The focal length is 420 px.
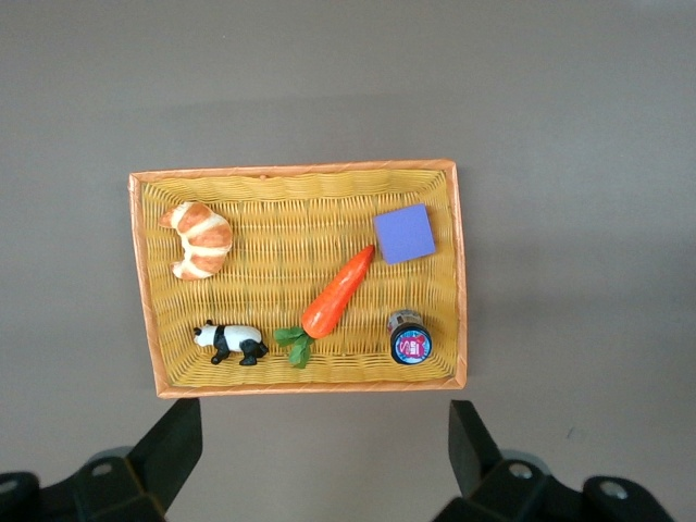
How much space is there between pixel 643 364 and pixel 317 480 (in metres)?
0.495

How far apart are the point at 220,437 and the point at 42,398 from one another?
0.857 ft

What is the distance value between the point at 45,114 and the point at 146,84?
5.62 inches

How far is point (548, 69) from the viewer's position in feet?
1.787

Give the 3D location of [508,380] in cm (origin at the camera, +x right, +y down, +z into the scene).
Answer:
(22.2, 16.2, 59.5)

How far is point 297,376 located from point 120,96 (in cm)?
43.8

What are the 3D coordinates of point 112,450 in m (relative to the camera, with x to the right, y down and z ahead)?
(-0.350, 0.271, 0.611)

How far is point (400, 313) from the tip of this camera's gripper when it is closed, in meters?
0.406

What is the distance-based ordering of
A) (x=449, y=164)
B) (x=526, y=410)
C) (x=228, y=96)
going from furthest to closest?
(x=526, y=410)
(x=228, y=96)
(x=449, y=164)

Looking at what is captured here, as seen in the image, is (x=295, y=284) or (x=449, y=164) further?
(x=295, y=284)

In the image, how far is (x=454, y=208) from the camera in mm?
500

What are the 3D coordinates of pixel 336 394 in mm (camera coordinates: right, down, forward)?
(-21, 183, 599)

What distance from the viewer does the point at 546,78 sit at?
54.6 centimetres

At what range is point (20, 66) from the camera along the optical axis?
549 millimetres

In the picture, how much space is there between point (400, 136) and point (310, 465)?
0.483m

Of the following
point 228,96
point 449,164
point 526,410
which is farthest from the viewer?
point 526,410

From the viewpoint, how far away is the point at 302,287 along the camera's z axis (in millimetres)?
576

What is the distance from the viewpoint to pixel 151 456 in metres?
0.115

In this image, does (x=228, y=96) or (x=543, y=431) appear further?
(x=543, y=431)

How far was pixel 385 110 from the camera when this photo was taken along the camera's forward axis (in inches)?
21.74

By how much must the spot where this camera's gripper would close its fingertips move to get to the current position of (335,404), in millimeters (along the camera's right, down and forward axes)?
(-13, 135, 436)

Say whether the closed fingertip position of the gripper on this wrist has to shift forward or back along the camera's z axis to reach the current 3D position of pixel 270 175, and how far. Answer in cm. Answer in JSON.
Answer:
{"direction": "forward", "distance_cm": 34.1}

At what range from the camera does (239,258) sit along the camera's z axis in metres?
0.571

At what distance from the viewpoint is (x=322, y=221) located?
565 millimetres

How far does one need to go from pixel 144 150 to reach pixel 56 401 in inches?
15.08

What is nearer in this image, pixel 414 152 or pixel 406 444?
pixel 414 152

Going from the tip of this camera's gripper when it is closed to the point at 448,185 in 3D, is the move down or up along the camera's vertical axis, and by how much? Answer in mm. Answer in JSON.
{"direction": "up", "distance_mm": 158}
